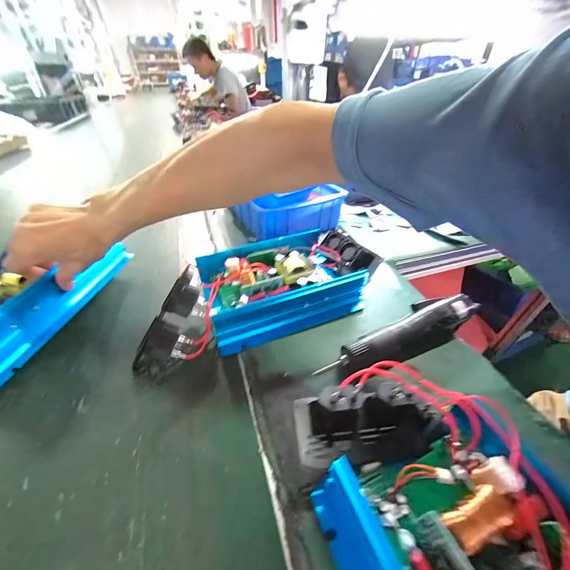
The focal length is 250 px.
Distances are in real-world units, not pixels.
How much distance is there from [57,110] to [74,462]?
7.210 feet

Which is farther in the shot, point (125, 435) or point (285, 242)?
point (285, 242)

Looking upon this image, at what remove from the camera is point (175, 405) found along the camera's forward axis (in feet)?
0.892

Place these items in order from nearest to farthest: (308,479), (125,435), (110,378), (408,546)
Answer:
(408,546) < (308,479) < (125,435) < (110,378)

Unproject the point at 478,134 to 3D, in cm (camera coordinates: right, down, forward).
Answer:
(12.2, -9.5, 15.9)

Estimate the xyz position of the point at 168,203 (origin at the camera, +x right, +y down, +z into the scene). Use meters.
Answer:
(-0.126, -0.089, 0.275)

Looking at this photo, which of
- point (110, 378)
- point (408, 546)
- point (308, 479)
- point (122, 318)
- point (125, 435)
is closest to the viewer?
point (408, 546)

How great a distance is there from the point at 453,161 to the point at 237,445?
0.980ft

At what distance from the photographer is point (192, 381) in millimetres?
291

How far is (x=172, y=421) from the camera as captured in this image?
0.261 m

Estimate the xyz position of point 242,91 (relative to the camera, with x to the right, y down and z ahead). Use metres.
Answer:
(-0.331, -1.513, 1.984)

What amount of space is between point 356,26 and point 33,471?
3.345 feet

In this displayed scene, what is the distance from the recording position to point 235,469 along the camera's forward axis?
0.232 m

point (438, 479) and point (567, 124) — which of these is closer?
point (567, 124)

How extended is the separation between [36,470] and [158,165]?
30.3 centimetres

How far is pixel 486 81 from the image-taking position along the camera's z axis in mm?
154

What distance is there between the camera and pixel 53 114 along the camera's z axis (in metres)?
1.575

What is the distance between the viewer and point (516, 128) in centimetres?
15.0

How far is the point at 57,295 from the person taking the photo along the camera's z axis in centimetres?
33.8

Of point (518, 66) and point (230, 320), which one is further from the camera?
point (230, 320)

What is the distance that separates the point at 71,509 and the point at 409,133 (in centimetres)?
39.5

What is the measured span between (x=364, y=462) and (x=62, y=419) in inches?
11.87

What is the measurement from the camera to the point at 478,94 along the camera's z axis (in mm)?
156
